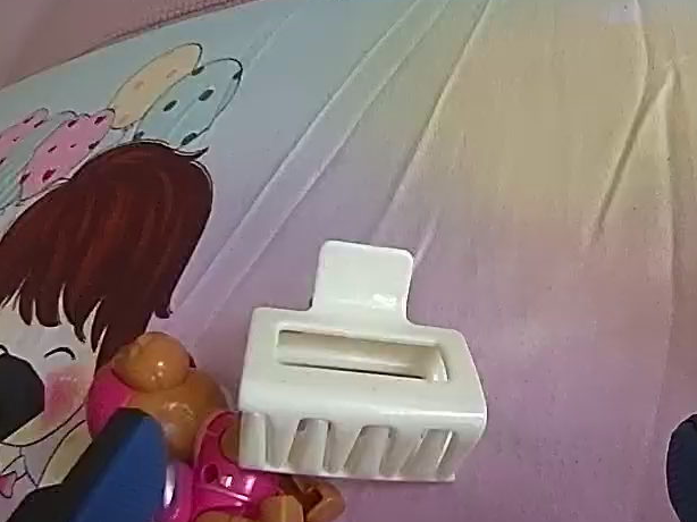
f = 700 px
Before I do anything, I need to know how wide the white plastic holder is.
Approx. 4.9 cm
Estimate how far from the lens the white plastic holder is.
Approx. 13.6 cm
